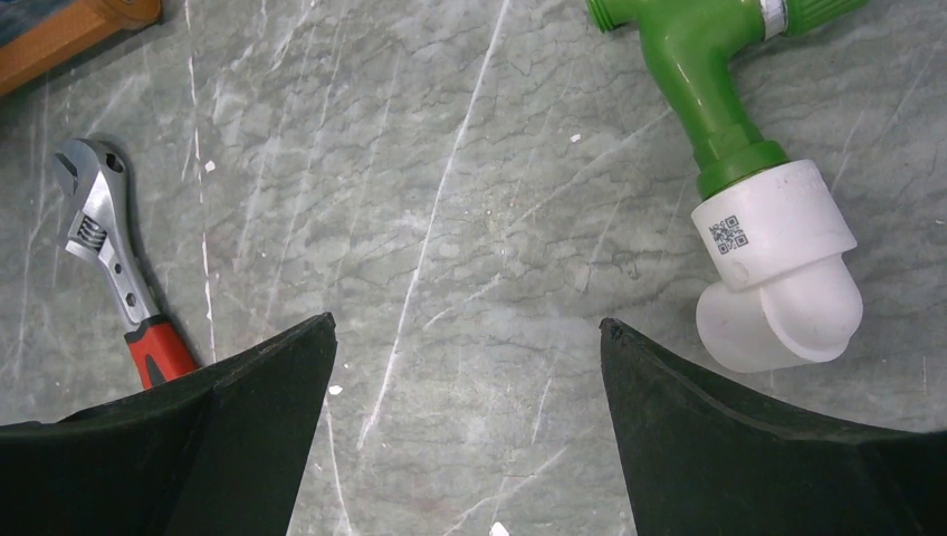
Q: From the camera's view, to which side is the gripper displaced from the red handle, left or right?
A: right
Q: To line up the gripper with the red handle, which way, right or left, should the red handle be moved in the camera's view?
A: right
